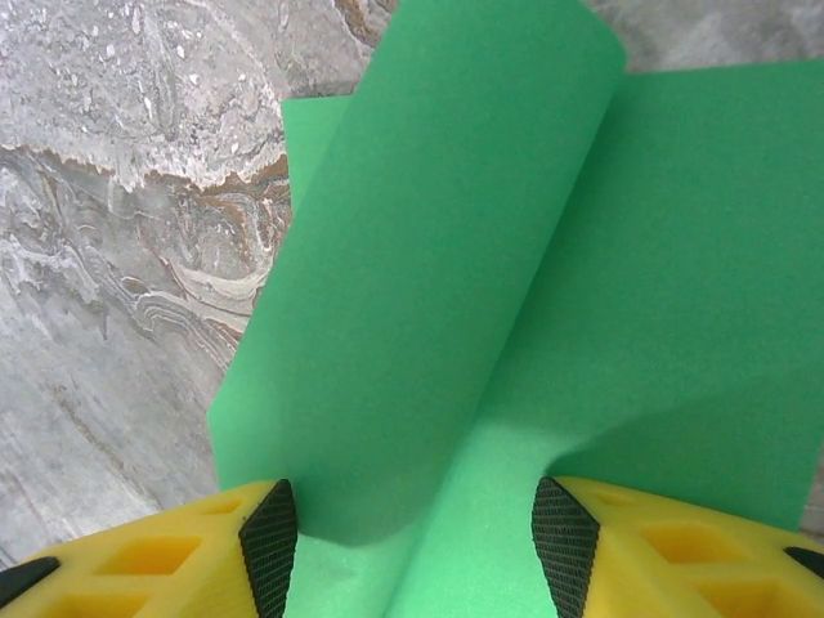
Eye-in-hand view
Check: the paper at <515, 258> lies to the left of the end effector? No.
